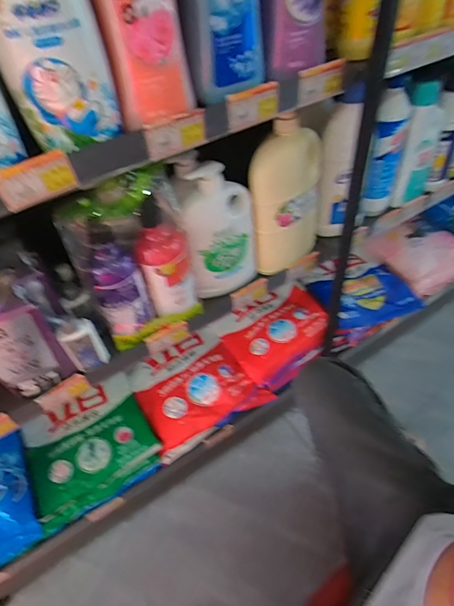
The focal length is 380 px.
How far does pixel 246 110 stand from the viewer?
1.490 ft

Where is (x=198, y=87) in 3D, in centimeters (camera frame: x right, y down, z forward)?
(-3.4, -25.9, 45.2)

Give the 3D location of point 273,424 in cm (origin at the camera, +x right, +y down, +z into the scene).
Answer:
(13.0, 34.0, 104.8)

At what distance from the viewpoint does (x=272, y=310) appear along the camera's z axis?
95.3 centimetres

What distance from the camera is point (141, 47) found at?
370 mm

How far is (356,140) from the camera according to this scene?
600 mm

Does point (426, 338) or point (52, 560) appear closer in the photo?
point (52, 560)

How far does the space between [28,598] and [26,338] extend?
69.2 cm

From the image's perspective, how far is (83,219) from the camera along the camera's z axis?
474mm

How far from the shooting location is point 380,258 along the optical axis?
102.4 centimetres

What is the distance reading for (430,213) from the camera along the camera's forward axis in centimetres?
108.6

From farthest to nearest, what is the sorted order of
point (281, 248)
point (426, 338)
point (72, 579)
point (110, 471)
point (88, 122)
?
point (426, 338), point (72, 579), point (110, 471), point (281, 248), point (88, 122)

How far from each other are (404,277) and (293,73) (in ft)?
2.215

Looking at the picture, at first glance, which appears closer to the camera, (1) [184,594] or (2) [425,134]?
(2) [425,134]

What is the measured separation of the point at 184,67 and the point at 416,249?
2.602 feet

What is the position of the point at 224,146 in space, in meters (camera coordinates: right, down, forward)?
(-0.005, -0.240, 0.575)

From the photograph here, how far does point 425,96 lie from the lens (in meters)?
0.657

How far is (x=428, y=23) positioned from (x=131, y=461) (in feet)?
2.987

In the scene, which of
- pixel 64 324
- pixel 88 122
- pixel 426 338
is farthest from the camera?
pixel 426 338

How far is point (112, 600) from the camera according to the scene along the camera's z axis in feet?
2.535

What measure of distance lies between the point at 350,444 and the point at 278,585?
45.7 centimetres

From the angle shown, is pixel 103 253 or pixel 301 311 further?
pixel 301 311

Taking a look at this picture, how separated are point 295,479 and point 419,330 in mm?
581
